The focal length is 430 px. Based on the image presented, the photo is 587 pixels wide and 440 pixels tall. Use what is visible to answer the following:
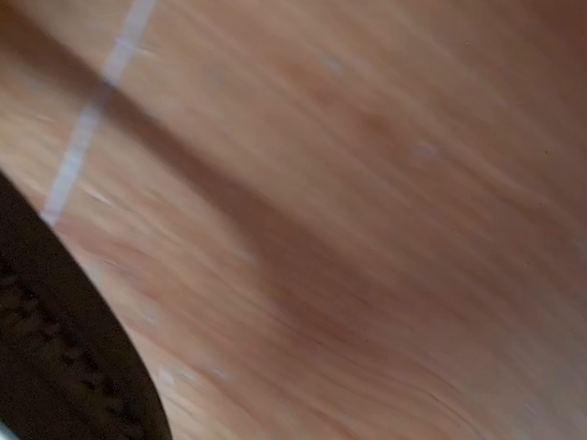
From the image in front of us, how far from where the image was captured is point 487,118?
0.509 feet

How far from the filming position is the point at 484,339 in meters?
0.16

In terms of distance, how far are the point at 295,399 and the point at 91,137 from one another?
0.327 ft

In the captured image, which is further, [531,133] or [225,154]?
[531,133]

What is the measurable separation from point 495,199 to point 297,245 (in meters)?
0.06

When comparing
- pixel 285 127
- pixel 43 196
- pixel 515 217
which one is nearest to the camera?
pixel 43 196

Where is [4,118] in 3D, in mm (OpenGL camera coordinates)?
(-83, 29, -113)

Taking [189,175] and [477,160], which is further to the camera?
[477,160]

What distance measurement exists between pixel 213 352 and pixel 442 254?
0.08 m

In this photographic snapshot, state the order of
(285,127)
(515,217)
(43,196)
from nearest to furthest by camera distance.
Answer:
(43,196) < (285,127) < (515,217)

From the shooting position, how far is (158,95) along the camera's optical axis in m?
0.13

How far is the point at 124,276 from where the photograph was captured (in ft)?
0.41

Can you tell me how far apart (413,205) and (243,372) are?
71mm

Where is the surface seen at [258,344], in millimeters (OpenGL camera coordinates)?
(-11, -37, -137)

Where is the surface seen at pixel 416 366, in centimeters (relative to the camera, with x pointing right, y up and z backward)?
(3.8, -4.5, -15.2)

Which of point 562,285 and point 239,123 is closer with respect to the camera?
point 239,123

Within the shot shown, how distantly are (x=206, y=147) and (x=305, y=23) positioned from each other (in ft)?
0.14

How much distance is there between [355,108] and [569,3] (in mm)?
67

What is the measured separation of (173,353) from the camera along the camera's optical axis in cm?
12.9

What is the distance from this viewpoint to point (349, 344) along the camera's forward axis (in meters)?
0.14

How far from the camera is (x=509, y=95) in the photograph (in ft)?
0.52

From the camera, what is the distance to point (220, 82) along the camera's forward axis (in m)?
0.13

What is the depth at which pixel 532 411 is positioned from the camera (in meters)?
0.16
